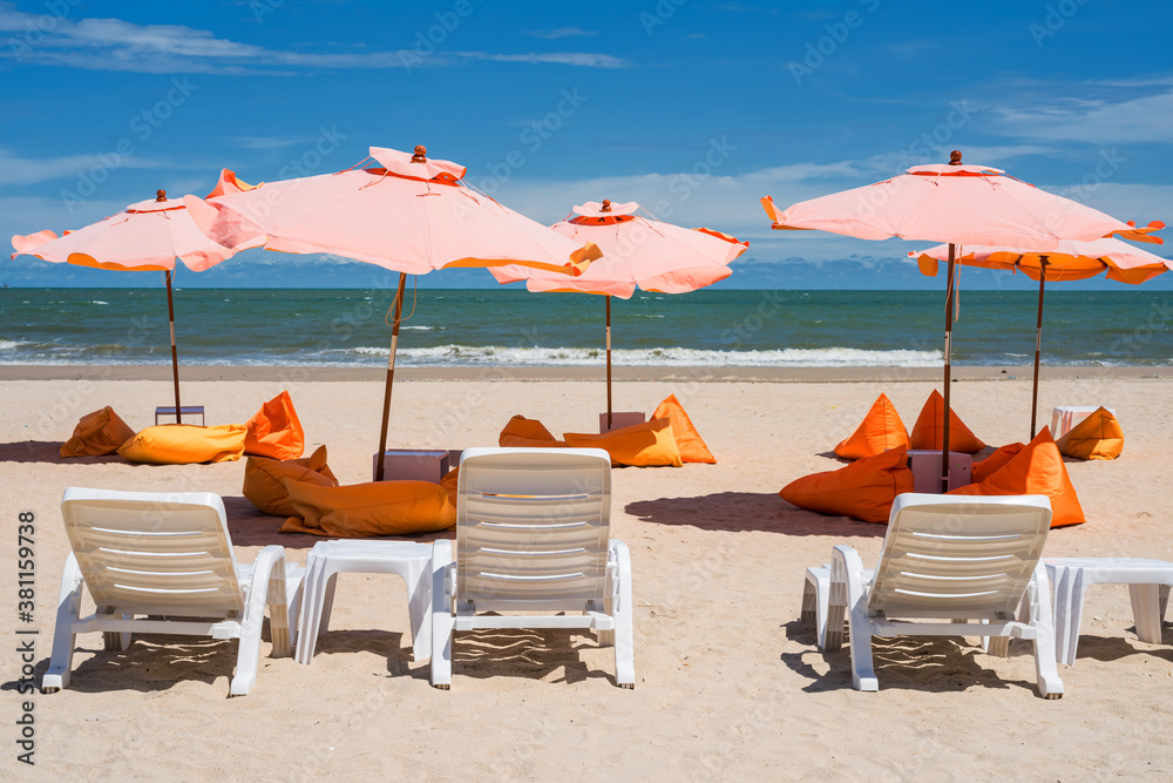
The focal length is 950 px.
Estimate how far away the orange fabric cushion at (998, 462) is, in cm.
656.2
